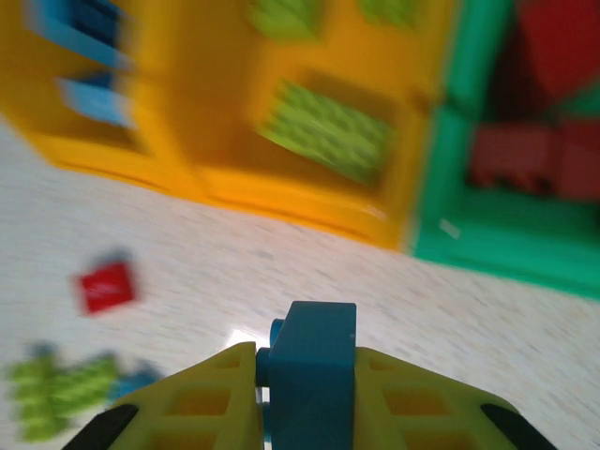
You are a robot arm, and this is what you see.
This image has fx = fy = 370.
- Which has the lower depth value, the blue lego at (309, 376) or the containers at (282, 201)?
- The closer one is the blue lego.
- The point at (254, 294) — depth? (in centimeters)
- Looks like 23.2 centimeters.
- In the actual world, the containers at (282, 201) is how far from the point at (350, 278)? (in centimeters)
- Estimated: 6.3 centimeters.
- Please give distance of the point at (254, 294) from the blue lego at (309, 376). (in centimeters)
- It's about 15.7 centimeters.
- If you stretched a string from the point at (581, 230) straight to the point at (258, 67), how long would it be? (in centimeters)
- 18.3 centimeters or so.
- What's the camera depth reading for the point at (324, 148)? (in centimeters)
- Depth: 18.7 centimeters.
